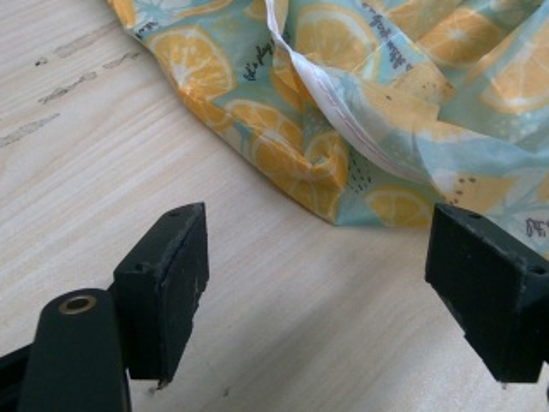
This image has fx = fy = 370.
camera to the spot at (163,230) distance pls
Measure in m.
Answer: Approx. 0.083 meters.
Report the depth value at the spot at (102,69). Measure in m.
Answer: Approx. 0.190 meters.
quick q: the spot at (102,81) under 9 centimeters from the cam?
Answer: No.
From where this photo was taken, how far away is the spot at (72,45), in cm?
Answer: Approx. 19.7 centimeters.
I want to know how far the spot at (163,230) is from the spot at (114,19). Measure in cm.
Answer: Approx. 17.3 centimeters.
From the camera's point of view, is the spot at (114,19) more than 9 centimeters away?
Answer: Yes.
